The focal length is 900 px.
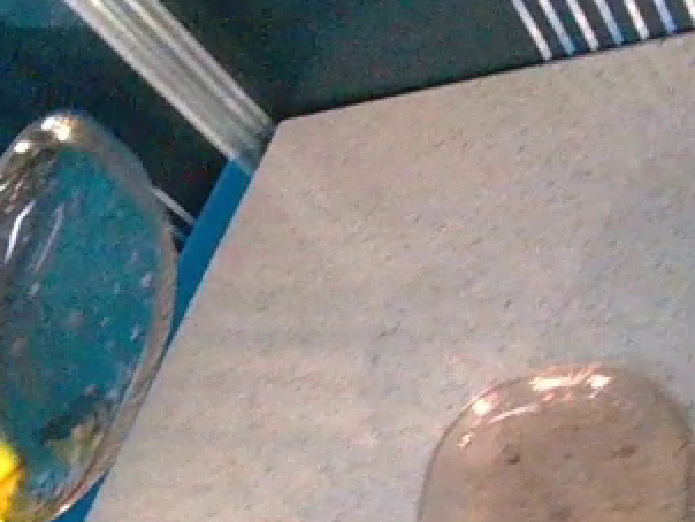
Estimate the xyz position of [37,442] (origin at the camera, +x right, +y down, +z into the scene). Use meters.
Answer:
(-0.118, 0.070, 0.343)

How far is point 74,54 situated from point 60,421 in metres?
0.48

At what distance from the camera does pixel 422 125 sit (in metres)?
0.70

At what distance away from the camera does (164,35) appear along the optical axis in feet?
2.58

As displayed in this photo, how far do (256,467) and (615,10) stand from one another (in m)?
0.38

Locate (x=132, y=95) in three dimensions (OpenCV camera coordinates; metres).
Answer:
(-0.186, -0.143, 0.793)

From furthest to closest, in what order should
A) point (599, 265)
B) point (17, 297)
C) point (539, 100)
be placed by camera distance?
1. point (539, 100)
2. point (599, 265)
3. point (17, 297)

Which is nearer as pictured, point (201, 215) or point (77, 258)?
point (77, 258)

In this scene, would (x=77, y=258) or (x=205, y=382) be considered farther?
(x=205, y=382)

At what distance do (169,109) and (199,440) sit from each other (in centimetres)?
32.5

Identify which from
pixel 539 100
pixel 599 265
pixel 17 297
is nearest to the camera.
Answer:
pixel 17 297

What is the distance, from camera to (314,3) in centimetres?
70.5

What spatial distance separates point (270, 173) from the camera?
79.7cm

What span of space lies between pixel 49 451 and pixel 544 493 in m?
0.24

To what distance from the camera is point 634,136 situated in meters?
0.56

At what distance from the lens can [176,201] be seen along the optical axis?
0.82m

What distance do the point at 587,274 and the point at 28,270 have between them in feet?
1.02

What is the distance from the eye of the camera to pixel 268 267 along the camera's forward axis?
28.05 inches

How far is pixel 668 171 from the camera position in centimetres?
52.5

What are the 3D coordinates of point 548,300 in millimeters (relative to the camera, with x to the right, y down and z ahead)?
(117, 23, 522)

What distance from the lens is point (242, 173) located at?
0.84 meters

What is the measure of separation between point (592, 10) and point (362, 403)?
0.30 metres
